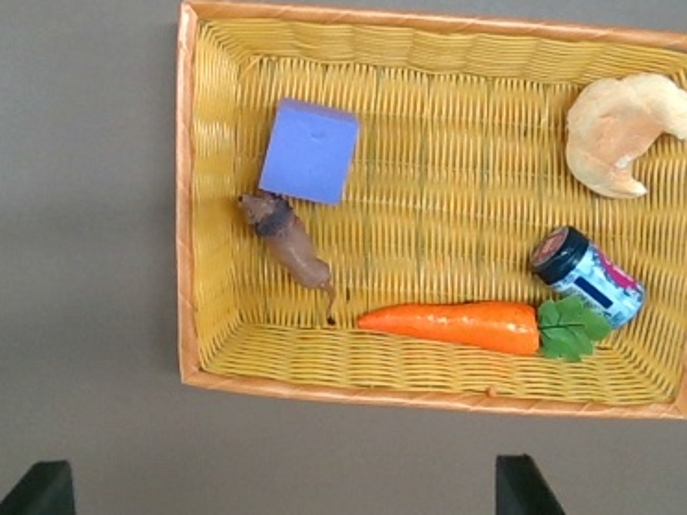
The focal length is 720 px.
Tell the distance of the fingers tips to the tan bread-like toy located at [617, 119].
428mm.
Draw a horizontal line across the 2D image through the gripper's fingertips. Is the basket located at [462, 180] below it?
No.
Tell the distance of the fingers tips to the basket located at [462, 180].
431mm.
